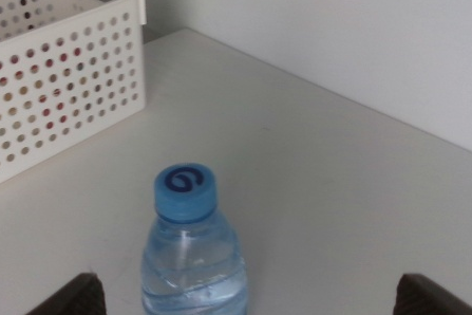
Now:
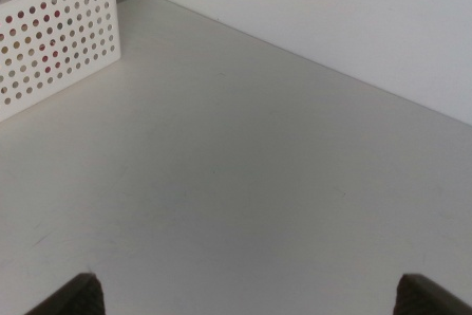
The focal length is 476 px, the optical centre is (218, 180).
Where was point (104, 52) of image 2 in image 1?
[124, 101]
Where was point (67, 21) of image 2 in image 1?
[76, 66]
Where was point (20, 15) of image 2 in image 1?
[14, 59]
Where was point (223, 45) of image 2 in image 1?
[270, 93]
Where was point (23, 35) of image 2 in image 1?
[18, 84]
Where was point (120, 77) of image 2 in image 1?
[143, 132]
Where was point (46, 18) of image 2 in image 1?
[50, 62]
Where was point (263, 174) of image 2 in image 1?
[321, 281]
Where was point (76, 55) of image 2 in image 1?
[88, 106]
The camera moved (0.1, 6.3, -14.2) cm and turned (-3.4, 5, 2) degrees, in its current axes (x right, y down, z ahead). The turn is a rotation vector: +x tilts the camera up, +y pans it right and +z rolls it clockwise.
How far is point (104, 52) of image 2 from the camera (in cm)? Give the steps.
In image 1: (124, 101)
Lens distortion: small
With the camera's turn undone = (124, 101) rotated by (3.4, -5, -2) degrees = (75, 74)
Parallax in x = 75 - 104 = -29 px
Pixels from centre = 75 - 218 = -143 px
Depth = (focal length * move right - pixels from centre * move ahead) / parallax = (476 * 0.1 - (-143) * (-14.2)) / (-29) = (47.6 - 2030.6) / (-29) = -1983 / (-29) = 68.4 cm
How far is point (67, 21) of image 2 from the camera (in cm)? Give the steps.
In image 1: (76, 66)
Lens distortion: small
With the camera's turn undone = (76, 66) rotated by (3.4, -5, -2) degrees = (22, 38)
Parallax in x = 22 - 67 = -45 px
Pixels from centre = 22 - 218 = -196 px
Depth = (focal length * move right - pixels from centre * move ahead) / parallax = (476 * 0.1 - (-196) * (-14.2)) / (-45) = (47.6 - 2783.2) / (-45) = -2735.6 / (-45) = 60.8 cm
